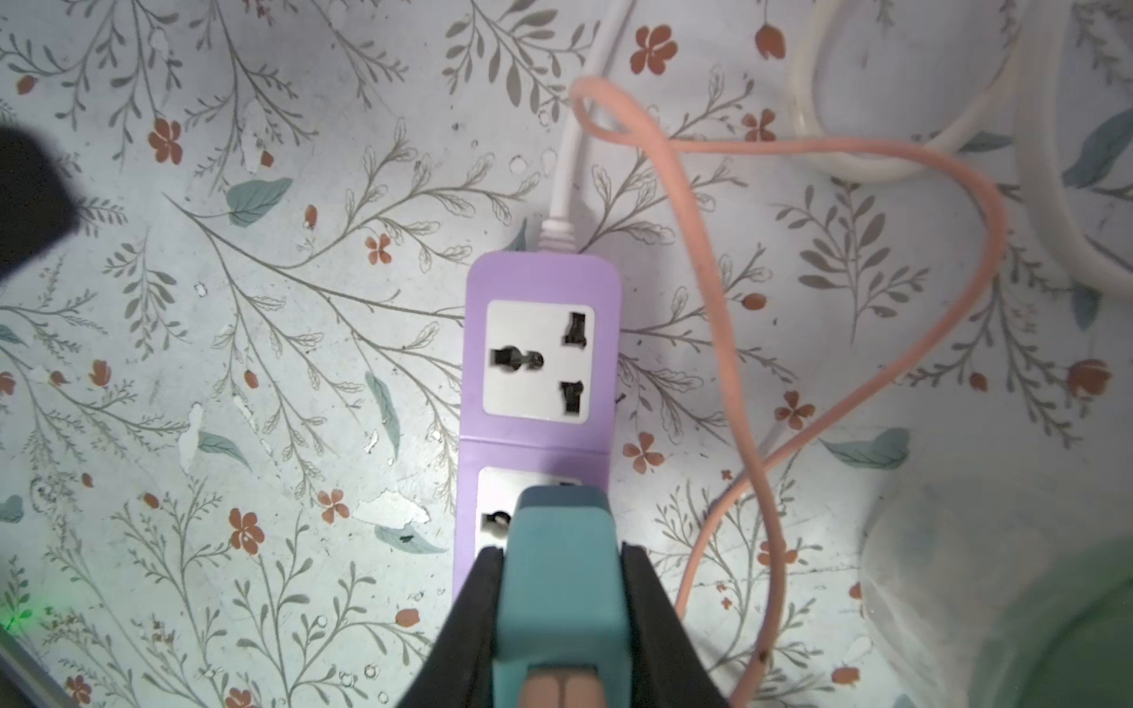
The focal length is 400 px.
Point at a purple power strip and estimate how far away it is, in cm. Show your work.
Position in the image: (513, 443)
Opposite edges: (461, 422), (613, 429)
Size in pixels = sqrt((613 - 461)^2 + (429 - 422)^2) = 152 px
Physical size ≈ 4.7 cm
Distance = focal length * physical size / size in pixels = 400 * 4.7 / 152 = 12.4 cm
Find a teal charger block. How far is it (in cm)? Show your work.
Position in the image: (564, 613)
Opposite edges: (499, 597), (625, 597)
Size in pixels = 625 - 499 = 126 px
Physical size ≈ 2.4 cm
Distance = focal length * physical size / size in pixels = 400 * 2.4 / 126 = 7.6 cm
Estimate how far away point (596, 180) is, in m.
0.147
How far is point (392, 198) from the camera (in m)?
0.159
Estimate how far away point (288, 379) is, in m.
0.171
